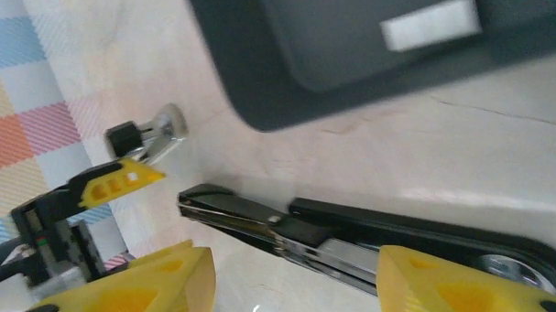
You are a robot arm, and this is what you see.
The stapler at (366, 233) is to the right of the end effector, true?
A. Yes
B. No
A.
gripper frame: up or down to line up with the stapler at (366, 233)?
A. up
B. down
B.
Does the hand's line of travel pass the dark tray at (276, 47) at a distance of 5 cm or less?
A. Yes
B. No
A.
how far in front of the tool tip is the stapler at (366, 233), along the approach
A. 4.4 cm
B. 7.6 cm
B.
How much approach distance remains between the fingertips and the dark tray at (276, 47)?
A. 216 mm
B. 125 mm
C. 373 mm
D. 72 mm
B.
